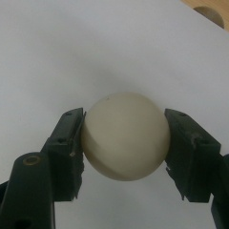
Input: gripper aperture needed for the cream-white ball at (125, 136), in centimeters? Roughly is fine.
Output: Approx. 4 cm.
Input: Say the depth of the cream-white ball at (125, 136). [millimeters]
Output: Approx. 83 mm.
